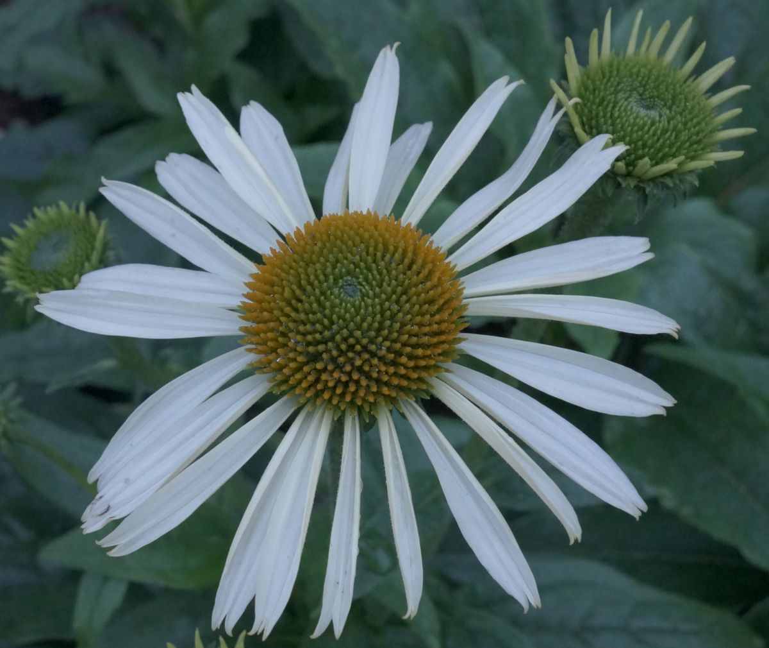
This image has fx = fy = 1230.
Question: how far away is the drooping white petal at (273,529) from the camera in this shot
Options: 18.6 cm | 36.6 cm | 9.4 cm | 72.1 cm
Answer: 18.6 cm

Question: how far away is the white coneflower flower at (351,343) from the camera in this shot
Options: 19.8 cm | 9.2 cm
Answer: 19.8 cm

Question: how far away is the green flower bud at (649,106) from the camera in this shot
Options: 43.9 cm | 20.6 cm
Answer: 20.6 cm

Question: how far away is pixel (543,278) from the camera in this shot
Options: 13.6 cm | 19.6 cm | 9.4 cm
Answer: 19.6 cm

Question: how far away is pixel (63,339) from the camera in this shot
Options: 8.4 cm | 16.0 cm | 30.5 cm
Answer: 30.5 cm

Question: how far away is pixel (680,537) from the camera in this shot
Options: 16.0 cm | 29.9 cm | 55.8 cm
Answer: 29.9 cm

